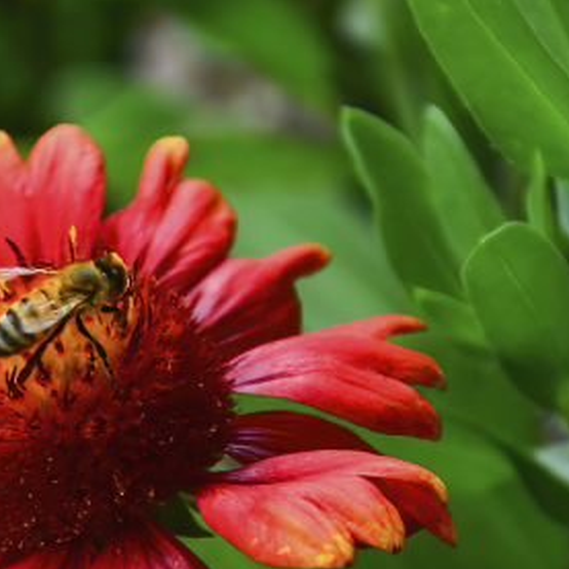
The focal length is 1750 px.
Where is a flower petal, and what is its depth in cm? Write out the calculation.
Position in the image: (321, 506)
Edge pixels: (200, 510), (444, 502)
Apparent size = sqrt((444 - 200)^2 + (510 - 502)^2) = 244 px
Physical size ≈ 1.8 cm
Distance = focal length * physical size / apparent size = 1750 * 1.8 / 244 = 12.9 cm
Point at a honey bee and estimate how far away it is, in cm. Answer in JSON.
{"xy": [54, 307], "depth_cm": 14.6}
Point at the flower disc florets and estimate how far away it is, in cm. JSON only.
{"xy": [68, 418], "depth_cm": 14.4}
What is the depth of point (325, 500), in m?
0.127
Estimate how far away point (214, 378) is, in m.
0.149
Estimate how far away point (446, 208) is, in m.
0.156
